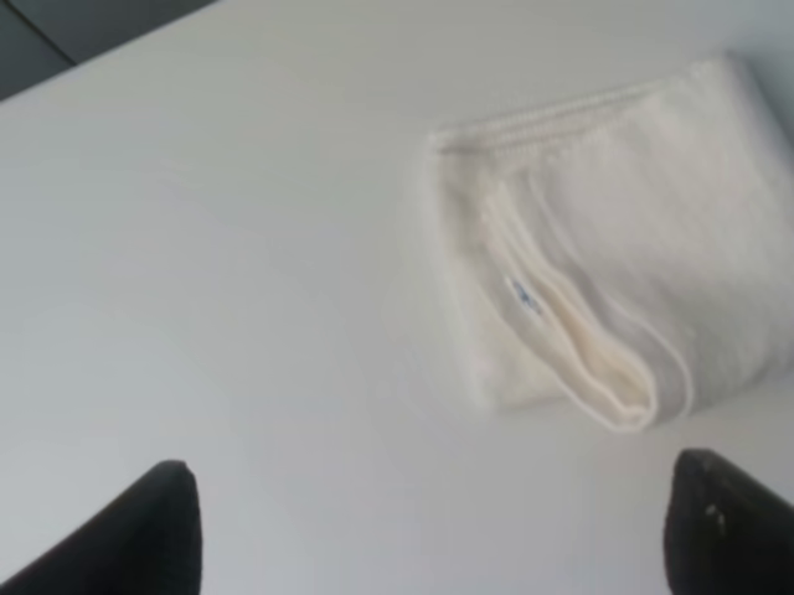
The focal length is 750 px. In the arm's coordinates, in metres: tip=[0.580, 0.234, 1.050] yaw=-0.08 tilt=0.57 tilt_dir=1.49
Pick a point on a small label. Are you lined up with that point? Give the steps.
Small label: at (521, 291)
Going straight down, the gripper lands at: (409, 444)
Gap right in the picture ≈ 0.064 m
Gap up in the picture ≈ 0.083 m
Picture right, in the arm's axes = (cos(yaw), sin(yaw)) = (cos(-0.08), sin(-0.08)) = (0.997, -0.080)
Picture up, in the arm's axes = (-sin(yaw), cos(yaw)) = (0.080, 0.997)
Move = gap right * picture right + gap up * picture up = 0.064 * (0.997, -0.080) + 0.083 * (0.080, 0.997) = (0.070, 0.078) m
Target = tip + move = (0.580, 0.234) + (0.070, 0.078) = (0.650, 0.312) m
Length of the move = sqrt(0.070^2 + 0.078^2) = 0.105 m
Lined up (within 0.02 m)? 0.105 >= 0.02, so no
